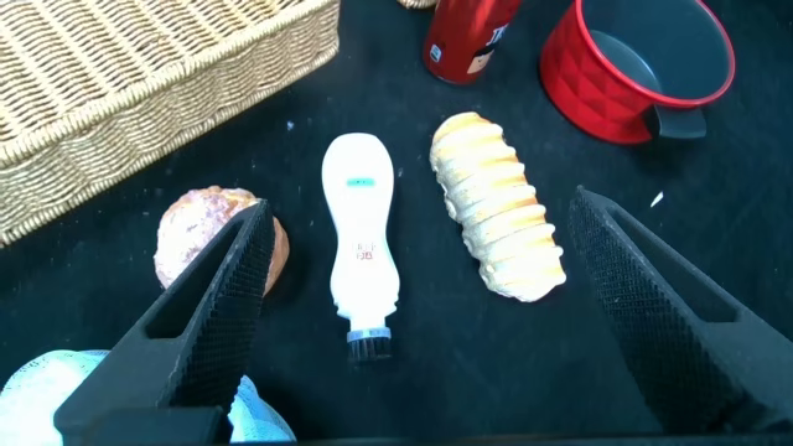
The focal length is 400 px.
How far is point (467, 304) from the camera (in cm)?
28.0
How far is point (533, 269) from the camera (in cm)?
26.5
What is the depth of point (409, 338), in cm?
26.4
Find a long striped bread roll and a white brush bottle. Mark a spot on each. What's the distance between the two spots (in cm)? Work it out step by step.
Long striped bread roll: pixel (493, 206), depth ≈ 27.4 cm
White brush bottle: pixel (356, 162), depth ≈ 26.6 cm
Offset in the image plane ≈ 9.8 cm
Depth offset = 27.4 − 26.6 = 0.8 cm
Straight-line distance = √(offset in the image plane² + depth offset²) = √(9.8² + 0.8²) = 9.8 cm
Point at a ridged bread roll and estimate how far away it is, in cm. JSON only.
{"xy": [205, 208], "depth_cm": 21.7}
